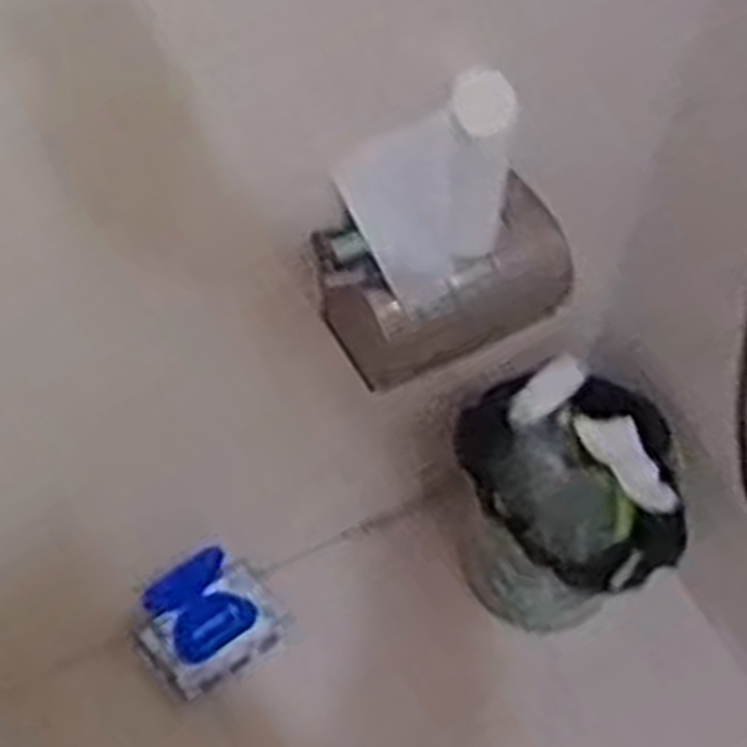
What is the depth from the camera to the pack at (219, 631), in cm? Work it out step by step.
Opposite edges: (144, 661), (257, 581)
True span across the view ~ 16.0 cm
Span in the image = sqrt((257 - 144)**2 + (661 - 581)**2) = 138 px
Focal length ~ 1340 px
Depth = focal length * true span / span in the image = 1340 * 16.0 / 138 = 155.4 cm
